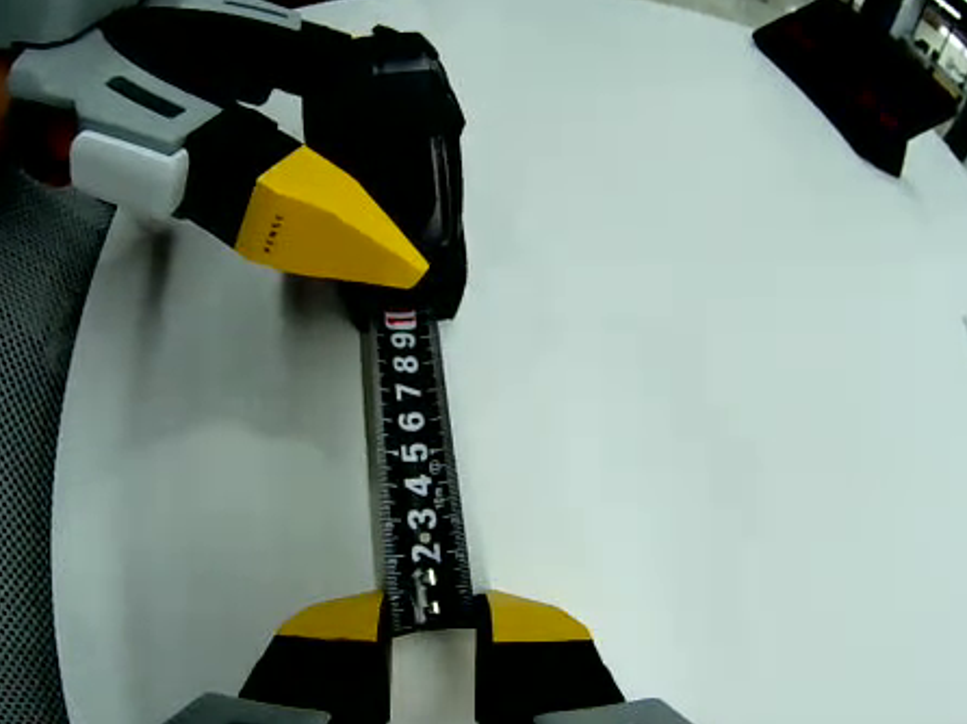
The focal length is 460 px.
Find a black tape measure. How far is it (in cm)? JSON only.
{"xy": [426, 577], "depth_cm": 10.7}
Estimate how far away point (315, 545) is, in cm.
13.3
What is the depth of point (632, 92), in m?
0.239
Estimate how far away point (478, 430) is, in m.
0.149
